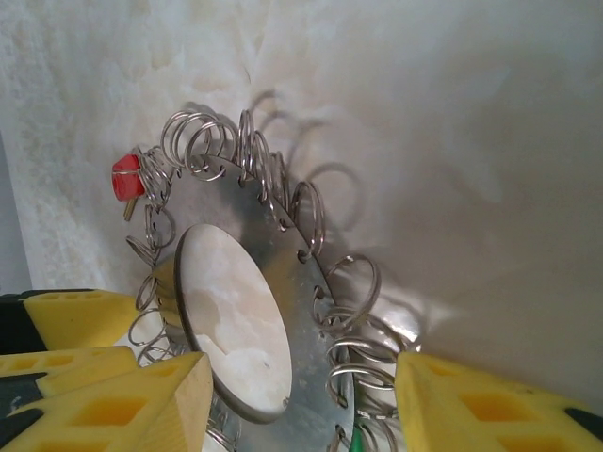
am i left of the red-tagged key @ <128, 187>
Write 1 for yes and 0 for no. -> 0
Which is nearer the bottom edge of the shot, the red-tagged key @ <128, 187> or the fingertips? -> The fingertips.
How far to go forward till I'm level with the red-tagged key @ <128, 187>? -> 4.7in.
